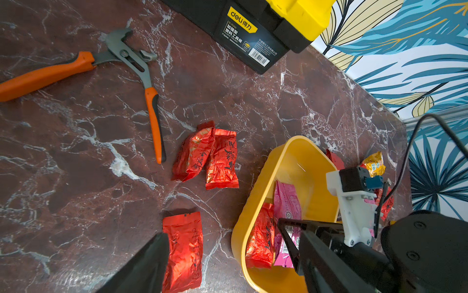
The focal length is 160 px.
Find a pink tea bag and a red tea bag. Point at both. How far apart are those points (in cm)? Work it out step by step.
Pink tea bag: at (286, 206), depth ≈ 30.1 cm
Red tea bag: at (221, 177), depth ≈ 26.3 cm
Offset across the image ≈ 12.9 cm
Depth offset = 30.1 − 26.3 = 3.8 cm
Total distance = √(offset across the image² + depth offset²) = √(12.9² + 3.8²) = 13.4 cm
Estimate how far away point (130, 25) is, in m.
0.270
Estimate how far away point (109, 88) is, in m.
0.242
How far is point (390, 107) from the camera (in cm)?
66.8
